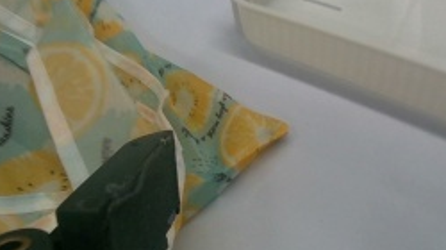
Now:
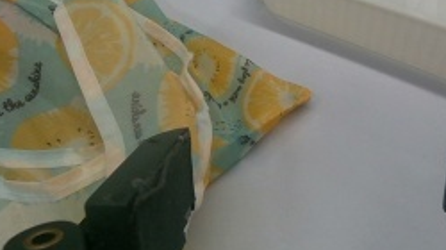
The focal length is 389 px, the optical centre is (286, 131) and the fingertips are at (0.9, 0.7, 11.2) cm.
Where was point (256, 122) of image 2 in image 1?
[232, 159]
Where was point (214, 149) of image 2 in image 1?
[189, 188]
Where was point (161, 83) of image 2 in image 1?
[132, 128]
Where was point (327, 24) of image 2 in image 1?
[304, 56]
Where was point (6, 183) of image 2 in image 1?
out of view
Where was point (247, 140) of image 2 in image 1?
[223, 177]
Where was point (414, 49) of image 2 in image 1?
[391, 81]
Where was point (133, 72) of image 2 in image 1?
[105, 117]
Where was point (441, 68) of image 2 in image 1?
[418, 100]
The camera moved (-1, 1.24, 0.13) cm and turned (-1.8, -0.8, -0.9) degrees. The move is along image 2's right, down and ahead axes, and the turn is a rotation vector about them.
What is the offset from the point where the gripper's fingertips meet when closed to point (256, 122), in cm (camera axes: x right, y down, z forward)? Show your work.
Match in image 1: (232, 159)
Lens distortion: small
Without the rotation = (232, 159) rotated by (1.8, 0.8, 0.9) degrees = (237, 146)
Parallax in y = 146 - 122 = 24 px
Pixels from centre = 146 - 131 = 15 px
Depth = (focal length * move down - pixels from centre * move ahead) / parallax = (389 * 1.24 - 15 * 0.13) / 24 = (482.36 - 1.95) / 24 = 480.41 / 24 = 20.0 cm
Right of the camera = (x - centre x) * depth / focal length = (256 - 286) * 20.0 / 389 = -1.5 cm
Down from the camera = (y - centre y) * depth / focal length = (122 - 131) * 20.0 / 389 = -0.5 cm
From the fingertips = (right, down, depth) - fingertips = (-1.5, -0.5, 20.0) - (0.9, 0.7, 11.2) = (-2.4, -1.2, 8.8) cm
Is that point where the fingertips would close? no
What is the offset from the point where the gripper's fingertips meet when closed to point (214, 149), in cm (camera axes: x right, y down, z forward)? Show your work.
Match in image 1: (189, 188)
Lens distortion: small
Without the rotation = (189, 188) rotated by (1.8, 0.8, 0.9) degrees = (194, 174)
Parallax in y = 174 - 149 = 25 px
Pixels from centre = 174 - 131 = 43 px
Depth = (focal length * move down - pixels from centre * move ahead) / parallax = (389 * 1.24 - 43 * 0.13) / 25 = (482.36 - 5.59) / 25 = 476.77 / 25 = 19.1 cm
Right of the camera = (x - centre x) * depth / focal length = (214 - 286) * 19.1 / 389 = -3.5 cm
Down from the camera = (y - centre y) * depth / focal length = (149 - 131) * 19.1 / 389 = 0.9 cm
From the fingertips = (right, down, depth) - fingertips = (-3.5, 0.9, 19.1) - (0.9, 0.7, 11.2) = (-4.4, 0.2, 7.9) cm
Is that point where the fingertips would close? no
